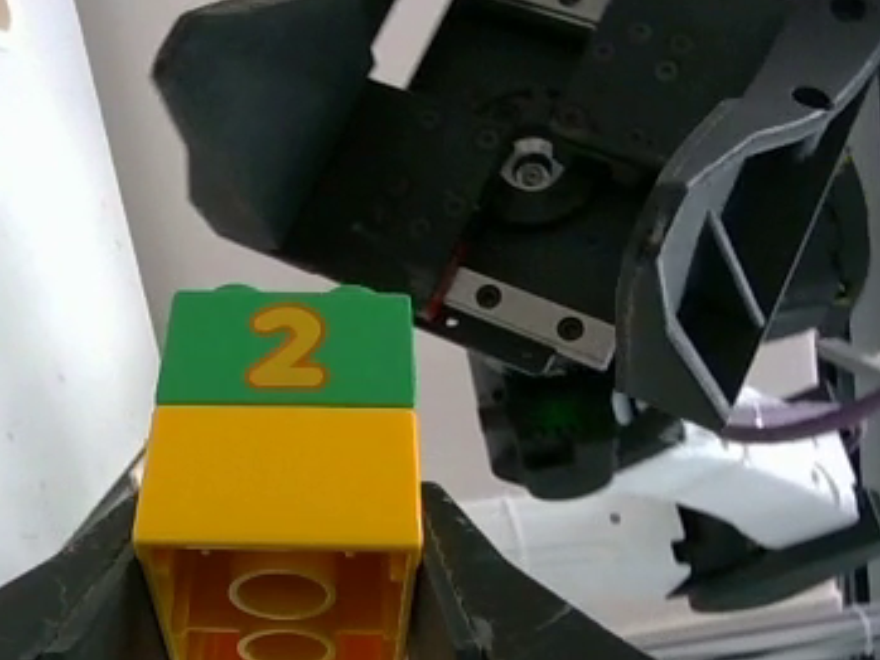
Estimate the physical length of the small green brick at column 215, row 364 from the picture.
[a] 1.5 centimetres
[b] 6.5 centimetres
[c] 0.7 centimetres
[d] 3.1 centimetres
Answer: d
